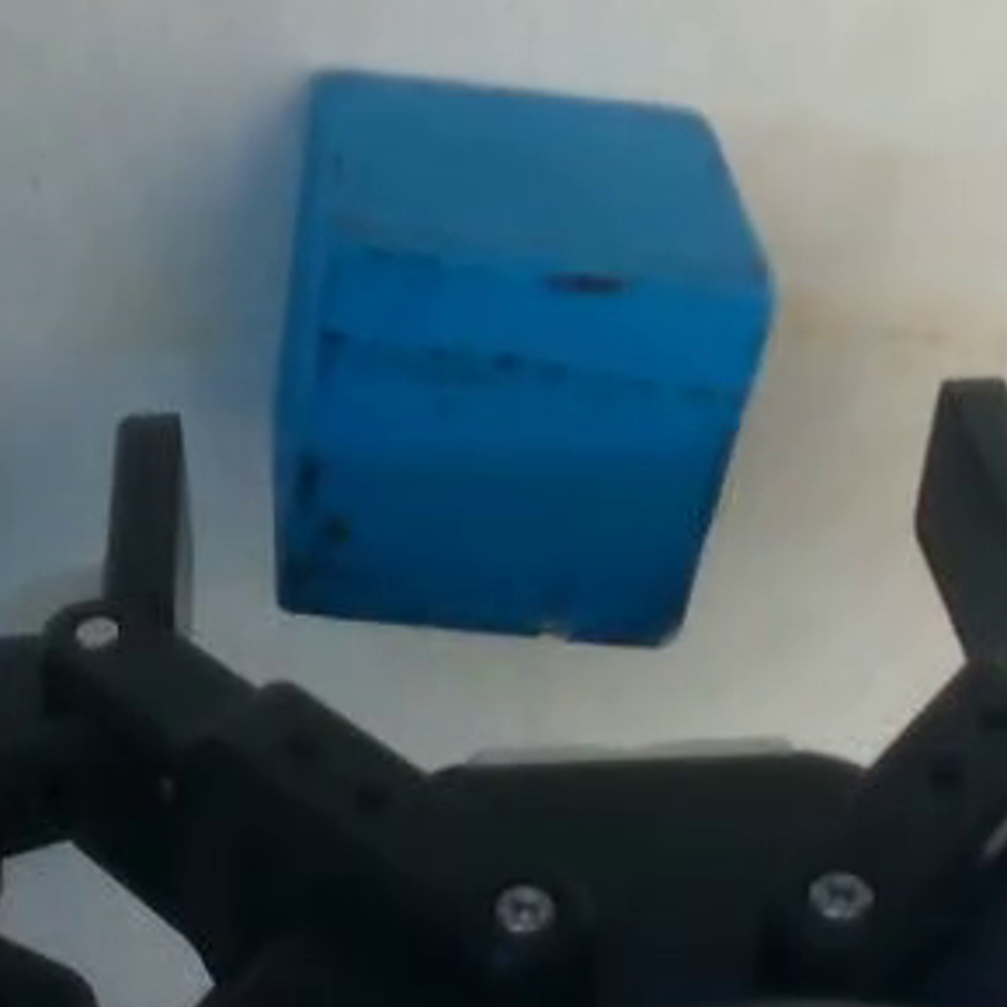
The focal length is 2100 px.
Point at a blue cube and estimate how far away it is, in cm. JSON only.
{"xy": [529, 300], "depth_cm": 22.7}
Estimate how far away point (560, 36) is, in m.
0.262
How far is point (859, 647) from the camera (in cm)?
31.8
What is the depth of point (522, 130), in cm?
25.4
